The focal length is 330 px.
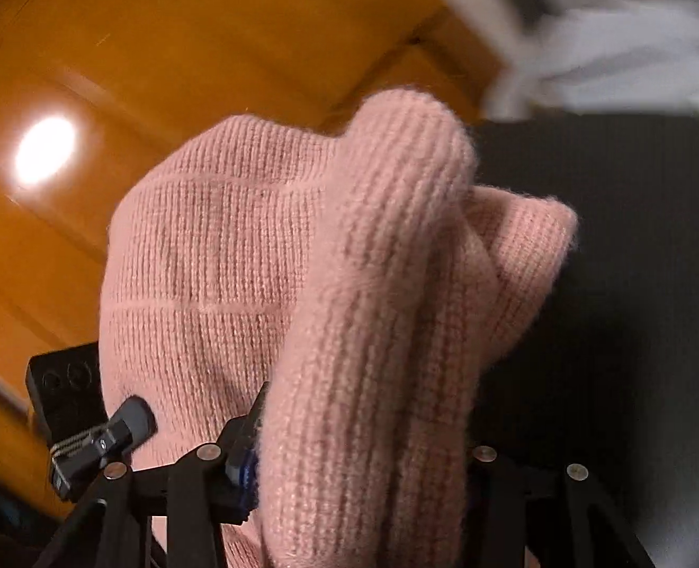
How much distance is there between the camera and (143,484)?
61mm

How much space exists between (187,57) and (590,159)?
39.91 inches

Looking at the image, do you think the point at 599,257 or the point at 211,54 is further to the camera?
the point at 211,54

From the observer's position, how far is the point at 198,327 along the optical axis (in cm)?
12.3

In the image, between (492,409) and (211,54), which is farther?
(211,54)

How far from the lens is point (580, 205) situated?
0.21 m

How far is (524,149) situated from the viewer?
1.043 feet

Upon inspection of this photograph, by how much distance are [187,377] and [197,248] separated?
0.06 metres

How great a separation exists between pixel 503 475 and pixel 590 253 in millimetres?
196

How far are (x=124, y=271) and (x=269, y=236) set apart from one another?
74 millimetres

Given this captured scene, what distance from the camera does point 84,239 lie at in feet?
2.58

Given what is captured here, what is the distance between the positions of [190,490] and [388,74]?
1.11m

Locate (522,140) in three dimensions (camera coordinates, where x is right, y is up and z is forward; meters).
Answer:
(0.212, 0.179, 0.332)

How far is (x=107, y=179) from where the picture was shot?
759 millimetres

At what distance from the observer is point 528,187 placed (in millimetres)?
283

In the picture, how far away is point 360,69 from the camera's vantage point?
865 millimetres

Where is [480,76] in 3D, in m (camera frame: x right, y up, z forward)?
(0.491, 0.786, 0.973)

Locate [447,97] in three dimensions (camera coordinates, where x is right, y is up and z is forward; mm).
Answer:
(335, 637, 944)

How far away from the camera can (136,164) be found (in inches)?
30.49

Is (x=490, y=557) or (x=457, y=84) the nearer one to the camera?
(x=490, y=557)

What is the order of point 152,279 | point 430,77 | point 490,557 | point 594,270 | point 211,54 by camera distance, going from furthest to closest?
point 430,77 > point 211,54 > point 594,270 > point 152,279 > point 490,557

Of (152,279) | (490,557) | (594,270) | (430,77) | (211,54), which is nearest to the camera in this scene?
(490,557)
